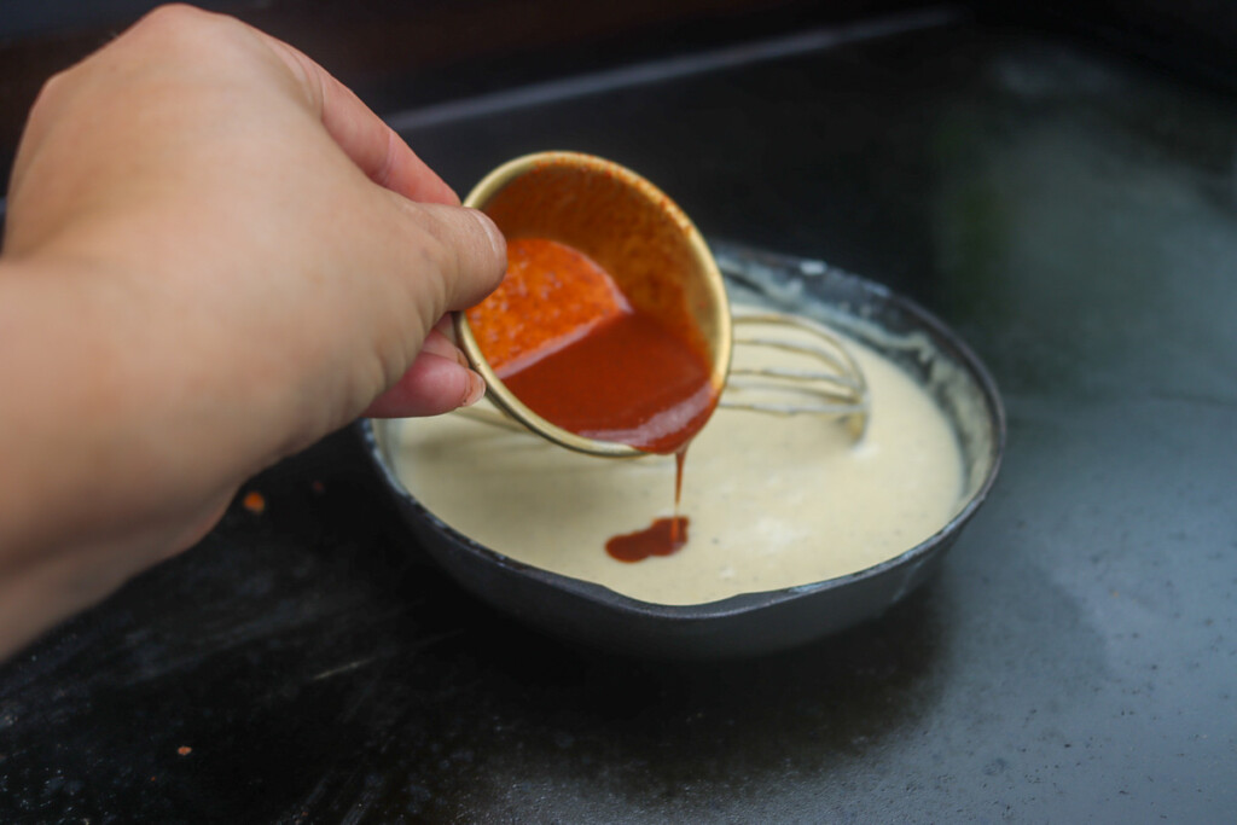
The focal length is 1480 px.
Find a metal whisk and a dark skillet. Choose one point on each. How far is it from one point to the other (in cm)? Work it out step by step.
Metal whisk: pixel (778, 383), depth ~ 45.6 cm
Dark skillet: pixel (773, 605), depth ~ 33.4 cm
Difference in the image plane ~ 5.4 cm
Depth difference = 45.6 - 33.4 = 12.2 cm
Total distance = sqrt(difference in the image plane**2 + depth difference**2) = sqrt(5.4**2 + 12.2**2) = 13.3 cm
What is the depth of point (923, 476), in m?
0.422
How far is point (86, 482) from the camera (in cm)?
25.8
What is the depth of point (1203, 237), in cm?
56.6
